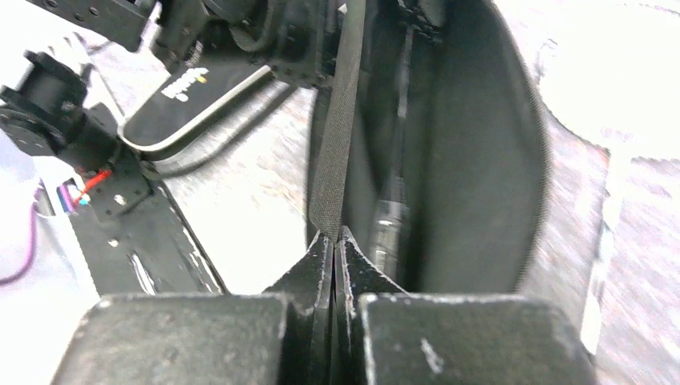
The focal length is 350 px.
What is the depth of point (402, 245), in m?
0.344
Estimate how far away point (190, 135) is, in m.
0.443
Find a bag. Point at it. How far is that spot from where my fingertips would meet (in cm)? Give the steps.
Where the fingertips would meet: at (334, 232), depth ≈ 15.0 cm
Bag: at (475, 134), depth ≈ 36.7 cm
Ahead = object depth - fingertip depth = 36.7 - 15.0 = 21.7 cm
Right of the fingertips ≈ 14.8 cm
Down from the fingertips ≈ -8.0 cm
Total distance = sqrt(ahead^2 + right^2 + down^2) = sqrt(21.7^2 + 14.8^2 + (-8.0)^2) = 27.5 cm
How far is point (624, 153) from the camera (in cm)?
36.1
